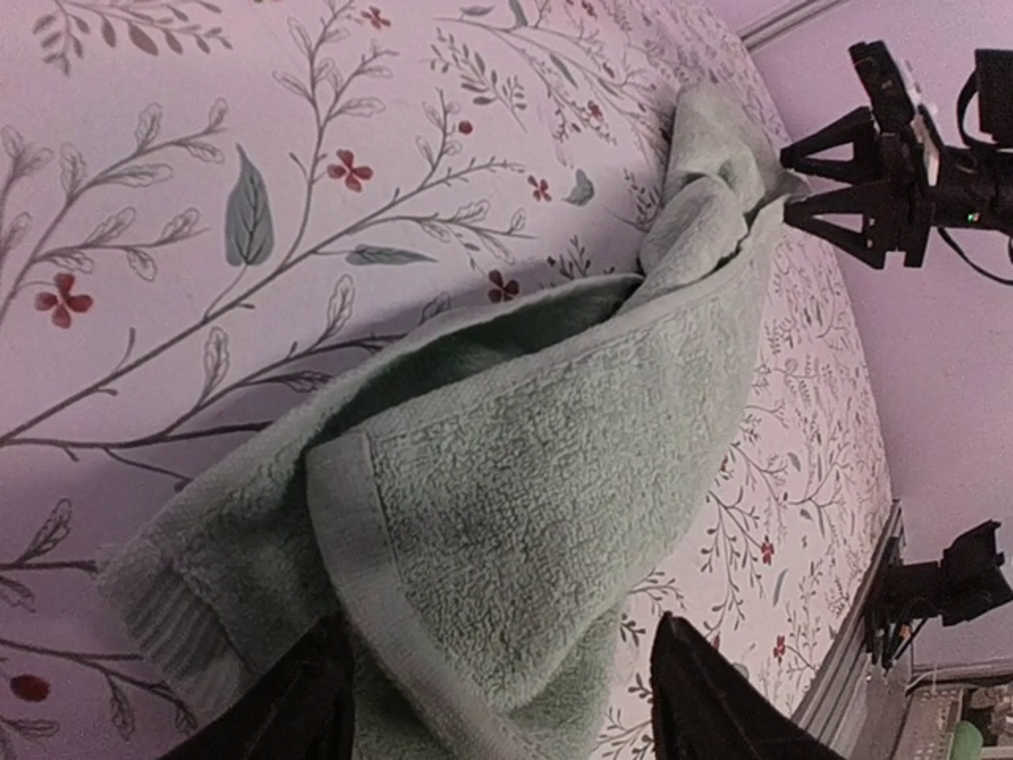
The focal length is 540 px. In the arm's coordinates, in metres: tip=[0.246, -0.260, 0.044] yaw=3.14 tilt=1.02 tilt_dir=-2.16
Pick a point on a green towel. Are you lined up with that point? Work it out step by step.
Green towel: at (477, 491)
Going straight down, the gripper lands at: (443, 634)
Gap right in the image ≈ 0.006 m
Gap up in the image ≈ 0.032 m
Image right, in the arm's axes = (cos(yaw), sin(yaw)) = (cos(3.14), sin(3.14)) = (-1.000, 0.002)
Image up, in the arm's axes = (-sin(yaw), cos(yaw)) = (-0.002, -1.000)
Move = gap right × image right + gap up × image up = 0.006 × (-1.000, 0.002) + 0.032 × (-0.002, -1.000) = (-0.006, -0.032) m
New position = tip + move = (0.246, -0.260) + (-0.006, -0.032) = (0.240, -0.292) m
Length of the move = √((-0.006)² + (-0.032)²) = 0.033 m
Lined up (within 0.02 m)? 0.033 ≥ 0.02, so no
